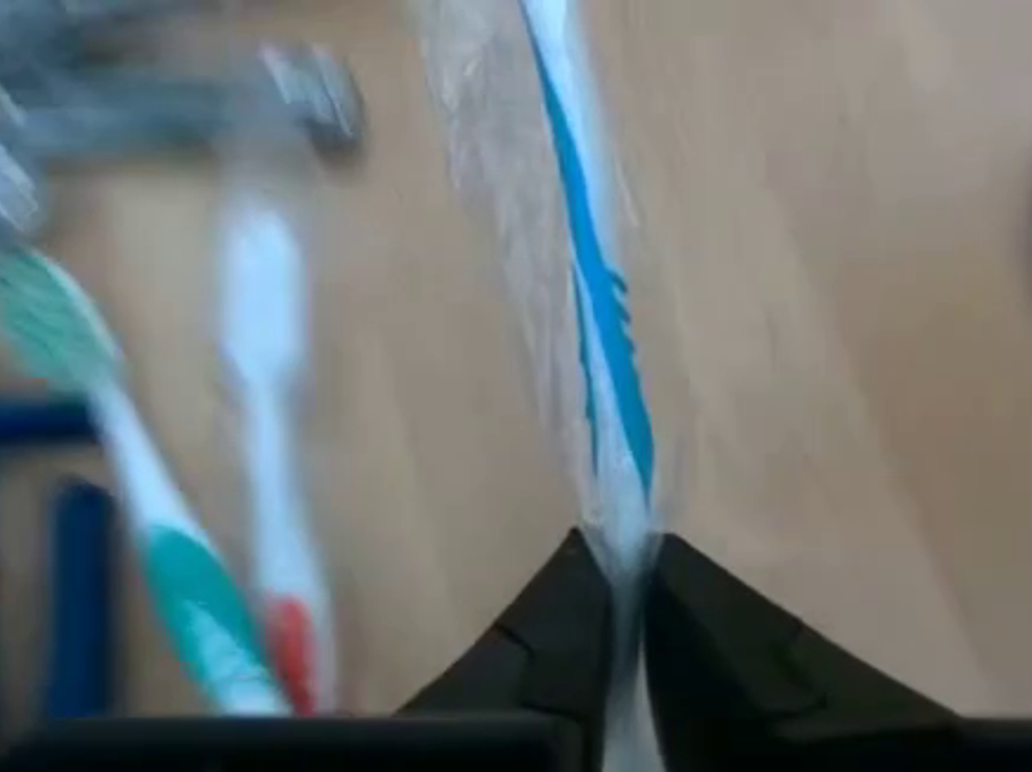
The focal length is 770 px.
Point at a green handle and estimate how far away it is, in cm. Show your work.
Location: (199, 600)
Edge pixels: (176, 641), (243, 607)
Apparent size = √((243 − 176)² + (641 − 607)²) = 75 px
Physical size ≈ 1.2 cm
Distance = focal length × physical size / apparent size = 770 × 1.2 / 75 = 12.3 cm
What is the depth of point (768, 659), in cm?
6.6
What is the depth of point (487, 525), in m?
0.152
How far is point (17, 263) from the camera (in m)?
0.156
